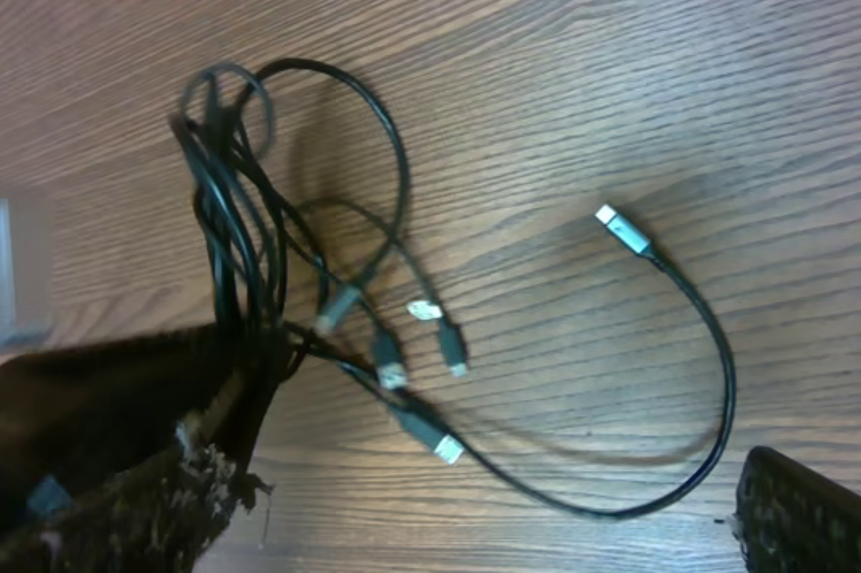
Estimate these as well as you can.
What distance along the pointing axis separates the jaws from the small plug located at <391, 376> in m? 0.186 metres
How far should the hand move laterally to line up with the small plug located at <391, 376> in m? left: 0.057 metres
